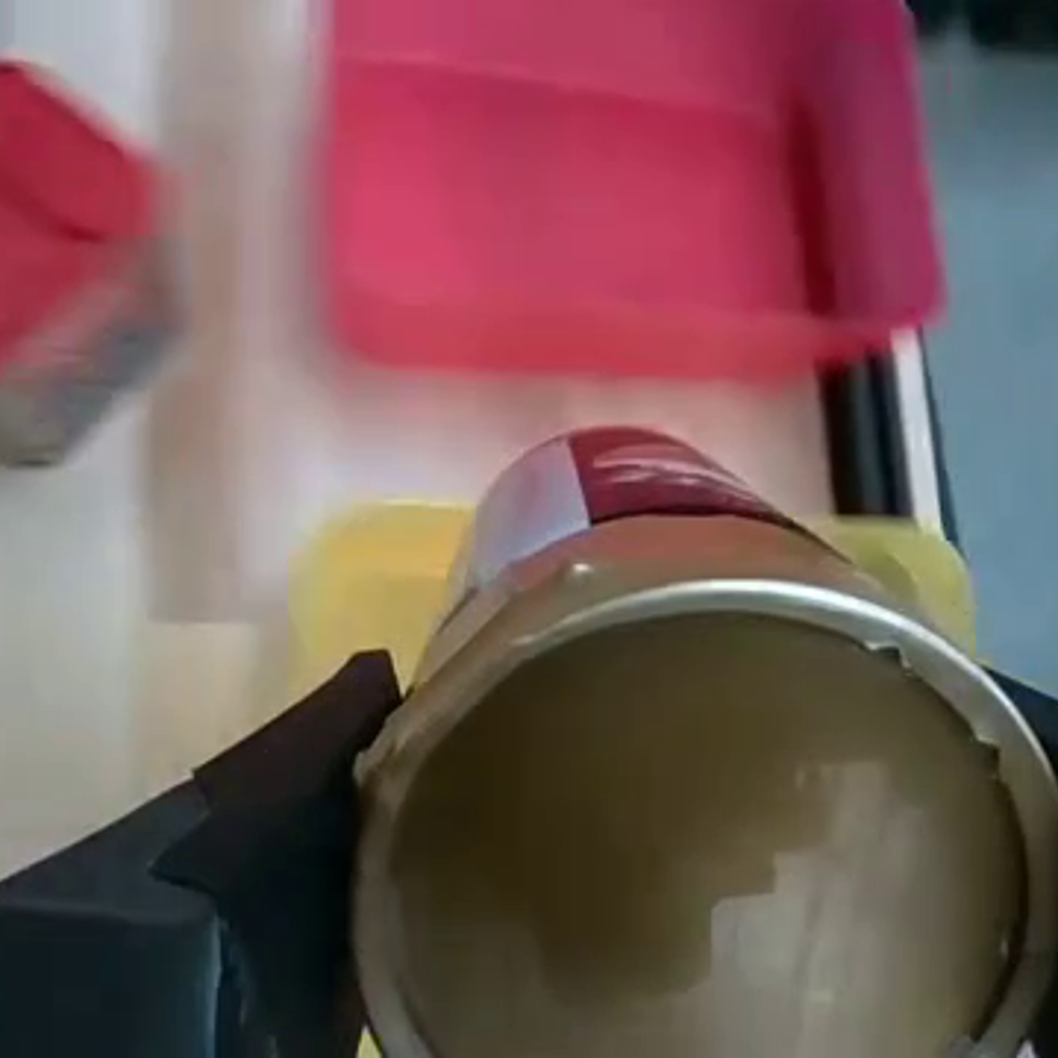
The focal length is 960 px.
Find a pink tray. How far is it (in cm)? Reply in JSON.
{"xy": [624, 186], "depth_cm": 34.2}
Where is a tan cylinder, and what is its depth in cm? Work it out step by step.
Pixel: (718, 824)
Edges: (377, 743), (1035, 743)
Size in the image = 1035 − 377 = 658 px
Real size ≈ 5.4 cm
Depth = focal length × real size ÷ size in the image = 960 × 5.4 ÷ 658 = 7.9 cm
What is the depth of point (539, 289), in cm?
32.6
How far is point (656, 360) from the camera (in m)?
0.307
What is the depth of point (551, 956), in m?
0.084
